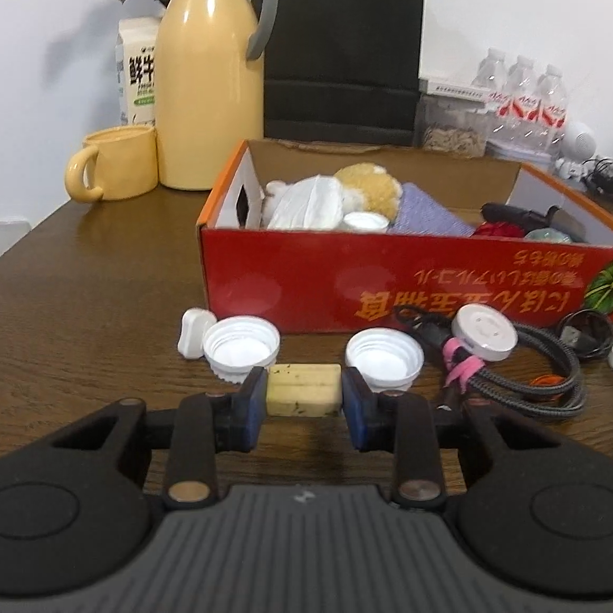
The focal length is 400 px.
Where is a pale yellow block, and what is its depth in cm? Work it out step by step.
Location: (303, 391)
Edges: (303, 363), (303, 417)
Apparent span = 417 - 363 = 54 px
Real span ≈ 2.0 cm
Depth = focal length × real span / apparent span = 400 × 2.0 / 54 = 14.8 cm
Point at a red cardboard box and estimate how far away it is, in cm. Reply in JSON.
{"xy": [413, 280], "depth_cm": 21.6}
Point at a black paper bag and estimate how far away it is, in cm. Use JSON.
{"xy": [345, 48], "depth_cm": 49.7}
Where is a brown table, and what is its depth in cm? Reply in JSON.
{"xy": [44, 350], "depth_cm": 21.0}
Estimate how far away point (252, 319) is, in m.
0.222
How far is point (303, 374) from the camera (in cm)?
14.1
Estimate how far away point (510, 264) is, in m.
0.213
